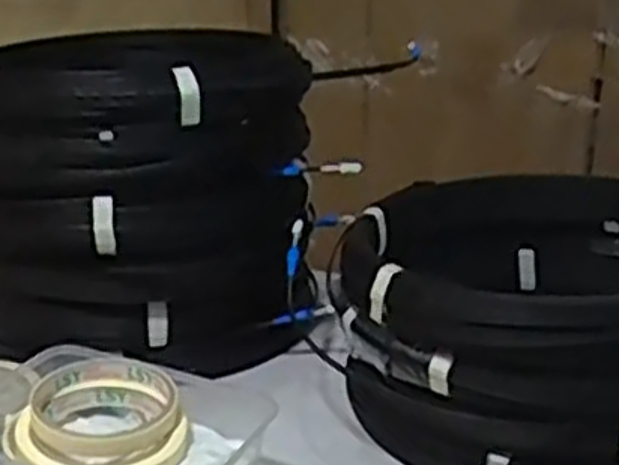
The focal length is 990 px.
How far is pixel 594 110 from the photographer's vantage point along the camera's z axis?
1.343 meters

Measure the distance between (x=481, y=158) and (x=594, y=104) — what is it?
0.555ft

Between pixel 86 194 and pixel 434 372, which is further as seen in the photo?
pixel 86 194

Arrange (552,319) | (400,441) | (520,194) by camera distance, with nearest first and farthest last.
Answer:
(552,319) → (400,441) → (520,194)

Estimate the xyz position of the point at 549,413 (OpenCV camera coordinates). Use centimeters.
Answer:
(13.8, 10.4, 56.4)

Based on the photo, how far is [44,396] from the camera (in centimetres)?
58.8

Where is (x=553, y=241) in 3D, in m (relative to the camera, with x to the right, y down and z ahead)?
(0.196, 0.007, 0.795)

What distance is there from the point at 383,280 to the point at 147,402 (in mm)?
163

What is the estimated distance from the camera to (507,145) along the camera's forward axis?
1403mm

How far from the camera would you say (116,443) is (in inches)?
21.75

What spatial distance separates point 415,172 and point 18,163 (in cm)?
87.1

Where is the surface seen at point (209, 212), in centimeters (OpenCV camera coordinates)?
(-7.0, -1.4, 70.2)

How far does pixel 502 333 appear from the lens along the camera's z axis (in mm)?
555

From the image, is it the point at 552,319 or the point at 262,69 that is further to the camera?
the point at 262,69

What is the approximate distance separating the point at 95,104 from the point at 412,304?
0.242 meters

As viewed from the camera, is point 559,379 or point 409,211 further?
point 409,211

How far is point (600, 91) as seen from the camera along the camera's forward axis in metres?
1.331

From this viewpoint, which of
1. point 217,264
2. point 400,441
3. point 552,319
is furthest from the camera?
point 217,264

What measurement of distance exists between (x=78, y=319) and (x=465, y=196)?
1.059 ft

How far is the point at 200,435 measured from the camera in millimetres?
600

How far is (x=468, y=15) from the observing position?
135.3cm

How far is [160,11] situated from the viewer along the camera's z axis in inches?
57.58

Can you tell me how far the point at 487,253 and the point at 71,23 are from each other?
0.582 metres
